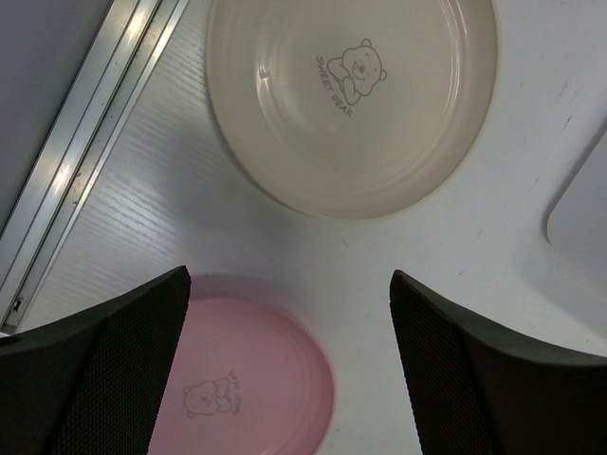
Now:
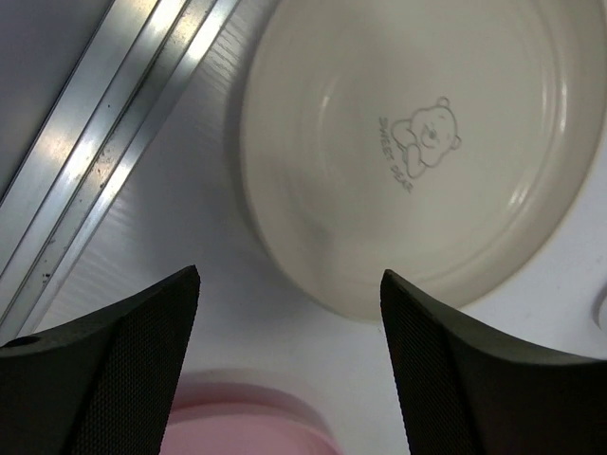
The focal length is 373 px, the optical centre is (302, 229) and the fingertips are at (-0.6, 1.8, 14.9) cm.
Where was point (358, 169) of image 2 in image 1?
[306, 99]
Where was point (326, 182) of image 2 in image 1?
[282, 111]
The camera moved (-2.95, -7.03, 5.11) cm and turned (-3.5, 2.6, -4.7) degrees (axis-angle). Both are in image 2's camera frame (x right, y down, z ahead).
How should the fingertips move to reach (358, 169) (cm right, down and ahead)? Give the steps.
Match in image 1: (306, 99)
Lens distortion: small
Corrected for the turn = (306, 99) rotated by (3.5, -2.6, 4.7) degrees = (301, 73)
Shift in y = 73 - 169 = -96 px
Pixels from centre = 73 - 229 = -156 px
Depth = (focal length * move down - pixels from centre * move ahead) / shift = (373 * (-7.03) - (-156) * 5.11) / (-96) = (-2622.19 - (-797.16)) / (-96) = -1825.03 / (-96) = 19.0 cm
Right of the camera = (x - centre x) * depth / focal length = (358 - 302) * 19.0 / 373 = 2.9 cm
Down from the camera = (y - centre y) * depth / focal length = (169 - 229) * 19.0 / 373 = -3.1 cm
From the fingertips = (right, down, depth) - fingertips = (2.9, -3.1, 19.0) - (-0.6, 1.8, 14.9) = (3.5, -4.9, 4.1) cm
Between the fingers? no
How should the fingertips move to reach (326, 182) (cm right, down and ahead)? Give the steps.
Match in image 1: (282, 111)
Lens distortion: small
Corrected for the turn = (282, 111) rotated by (3.5, -2.6, 4.7) degrees = (275, 83)
Shift in y = 83 - 182 = -99 px
Pixels from centre = 83 - 229 = -146 px
Depth = (focal length * move down - pixels from centre * move ahead) / shift = (373 * (-7.03) - (-146) * 5.11) / (-99) = (-2622.19 - (-746.06)) / (-99) = -1876.13 / (-99) = 19.0 cm
Right of the camera = (x - centre x) * depth / focal length = (326 - 302) * 19.0 / 373 = 1.2 cm
Down from the camera = (y - centre y) * depth / focal length = (182 - 229) * 19.0 / 373 = -2.4 cm
From the fingertips = (right, down, depth) - fingertips = (1.2, -2.4, 19.0) - (-0.6, 1.8, 14.9) = (1.8, -4.2, 4.1) cm
Between the fingers? no
